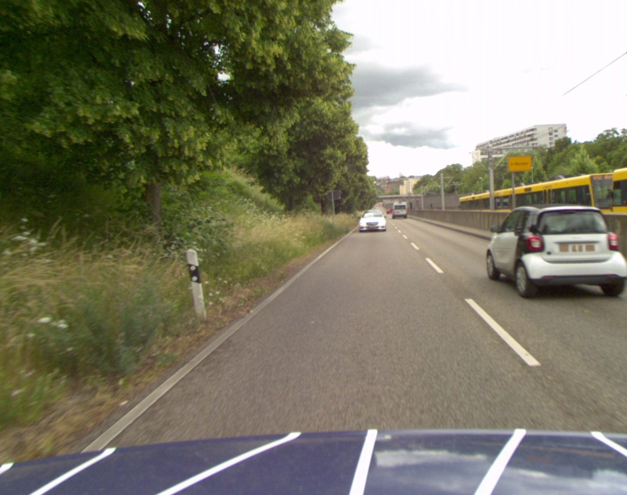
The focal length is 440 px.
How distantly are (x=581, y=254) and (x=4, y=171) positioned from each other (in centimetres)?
1130

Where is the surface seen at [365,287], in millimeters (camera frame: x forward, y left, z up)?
(9225, -1178, -834)

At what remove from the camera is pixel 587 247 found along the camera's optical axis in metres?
5.39

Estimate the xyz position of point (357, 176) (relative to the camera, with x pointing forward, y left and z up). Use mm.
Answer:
(37666, -4072, 6205)

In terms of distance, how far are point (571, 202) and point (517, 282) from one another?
68.2 ft

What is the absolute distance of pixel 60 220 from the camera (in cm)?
944

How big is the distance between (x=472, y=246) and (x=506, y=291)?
381 inches

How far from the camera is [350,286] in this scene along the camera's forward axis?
31.4 feet

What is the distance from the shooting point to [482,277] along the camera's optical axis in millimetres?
9799

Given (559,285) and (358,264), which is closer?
(559,285)

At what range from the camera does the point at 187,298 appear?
6.72m

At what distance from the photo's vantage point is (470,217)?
26.8 m

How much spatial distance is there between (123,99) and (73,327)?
12.2 ft

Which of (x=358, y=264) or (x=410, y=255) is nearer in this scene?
(x=358, y=264)

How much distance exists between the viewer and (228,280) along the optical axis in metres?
9.12

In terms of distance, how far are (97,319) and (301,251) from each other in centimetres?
1086

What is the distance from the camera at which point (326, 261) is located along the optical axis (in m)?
14.0

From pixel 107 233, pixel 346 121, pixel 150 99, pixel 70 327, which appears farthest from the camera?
pixel 346 121

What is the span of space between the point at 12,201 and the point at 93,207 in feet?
5.69

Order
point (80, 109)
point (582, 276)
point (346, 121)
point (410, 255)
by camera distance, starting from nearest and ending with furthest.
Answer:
point (582, 276), point (80, 109), point (410, 255), point (346, 121)

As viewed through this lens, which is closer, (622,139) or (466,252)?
(466,252)

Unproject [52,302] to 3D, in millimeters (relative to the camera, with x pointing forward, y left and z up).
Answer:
(4943, 2592, -533)

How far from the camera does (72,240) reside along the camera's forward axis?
797 cm
